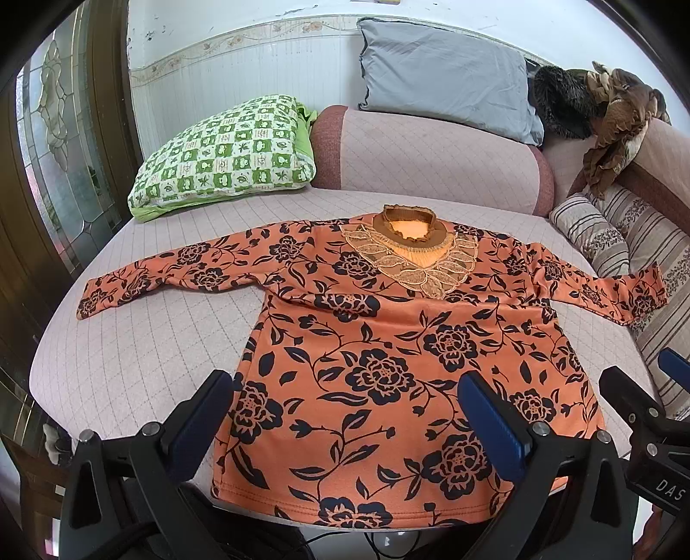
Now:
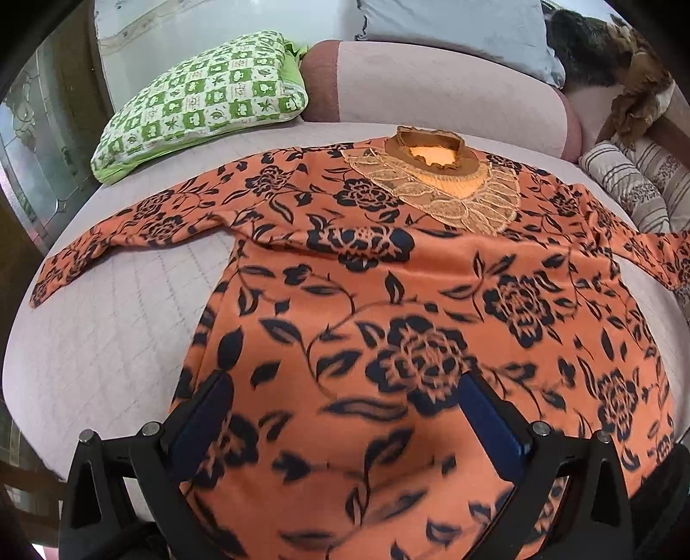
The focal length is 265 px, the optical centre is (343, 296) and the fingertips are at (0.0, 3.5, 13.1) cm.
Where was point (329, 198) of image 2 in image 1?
[329, 267]
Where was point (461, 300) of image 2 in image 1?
[409, 341]
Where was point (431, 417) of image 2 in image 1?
[381, 405]
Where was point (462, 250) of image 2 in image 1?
[412, 309]
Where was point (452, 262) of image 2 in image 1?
[405, 317]
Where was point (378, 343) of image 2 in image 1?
[353, 363]
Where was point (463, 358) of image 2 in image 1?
[404, 374]
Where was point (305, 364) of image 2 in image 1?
[311, 373]
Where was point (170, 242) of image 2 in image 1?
[216, 289]
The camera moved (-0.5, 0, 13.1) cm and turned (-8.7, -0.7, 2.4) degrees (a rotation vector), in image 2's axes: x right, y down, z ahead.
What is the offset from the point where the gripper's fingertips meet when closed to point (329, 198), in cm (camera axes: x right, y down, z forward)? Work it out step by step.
Match in image 1: (329, 267)
Lens distortion: too large to triangulate
Depth by eye: about 27.5 cm
Right of the camera: about -1.6 cm
Down from the camera: about -10.7 cm
Offset = (right, down, depth) - fingertips = (-1.6, -10.7, 27.5) - (0.0, 3.5, 13.1) = (-1.6, -14.2, 14.4) cm
Between the fingers? no
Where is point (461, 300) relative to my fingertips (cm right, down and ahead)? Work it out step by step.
Match in image 1: (409, 341)
Lens distortion: too large to triangulate
Depth by eye: about 19.0 cm
Right of the camera: about 9.1 cm
Down from the camera: about 0.3 cm
Offset = (right, down, depth) - fingertips = (9.1, 0.3, 19.0) - (0.0, 3.5, 13.1) = (9.1, -3.2, 5.9) cm
Between the fingers? no
